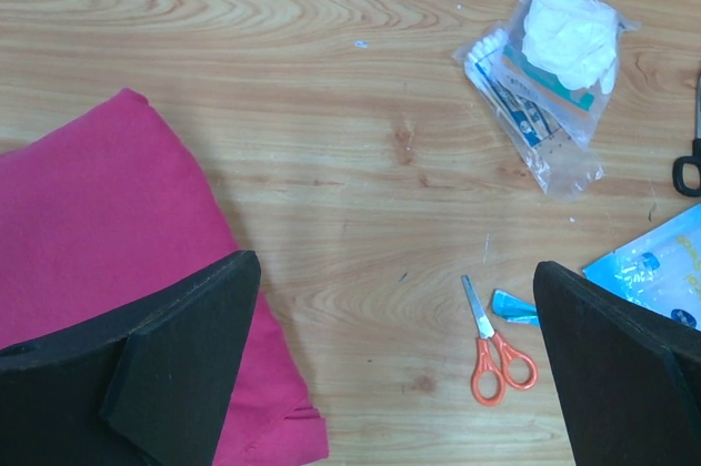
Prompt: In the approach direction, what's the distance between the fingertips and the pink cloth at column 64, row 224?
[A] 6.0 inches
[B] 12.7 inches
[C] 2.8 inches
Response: [C] 2.8 inches

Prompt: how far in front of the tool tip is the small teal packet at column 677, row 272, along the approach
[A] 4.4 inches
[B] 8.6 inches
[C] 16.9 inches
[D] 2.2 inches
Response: [A] 4.4 inches

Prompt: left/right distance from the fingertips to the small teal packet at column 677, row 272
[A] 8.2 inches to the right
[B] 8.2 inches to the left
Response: [A] 8.2 inches to the right

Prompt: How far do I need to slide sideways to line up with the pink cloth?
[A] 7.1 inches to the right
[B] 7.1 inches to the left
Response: [B] 7.1 inches to the left

